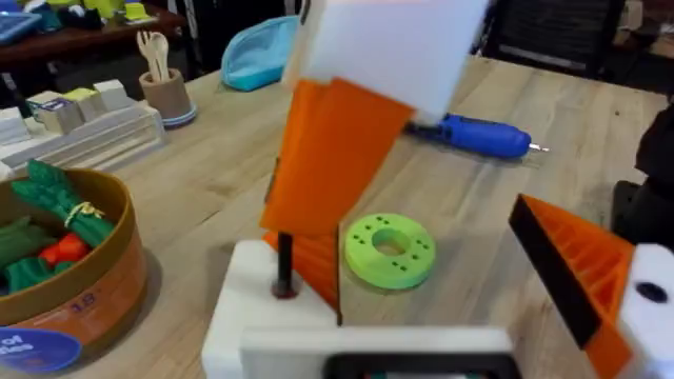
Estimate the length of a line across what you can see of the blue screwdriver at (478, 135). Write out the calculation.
True span ≈ 4.4 cm
Edges: (475, 152), (481, 120)
Span in pixels = √((481 - 475)² + (152 - 120)²) = 33 px
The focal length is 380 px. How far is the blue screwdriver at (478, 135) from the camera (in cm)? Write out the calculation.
Distance = focal length · true span / span in pixels = 380 · 4.4 / 33 = 50.7 cm
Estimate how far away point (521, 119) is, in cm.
63.5
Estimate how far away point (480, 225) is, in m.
0.427
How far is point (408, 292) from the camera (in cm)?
35.3
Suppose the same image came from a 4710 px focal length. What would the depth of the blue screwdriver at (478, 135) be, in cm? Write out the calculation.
Distance = focal length · true span / span in pixels = 4710 · 4.4 / 33 = 628.0 cm
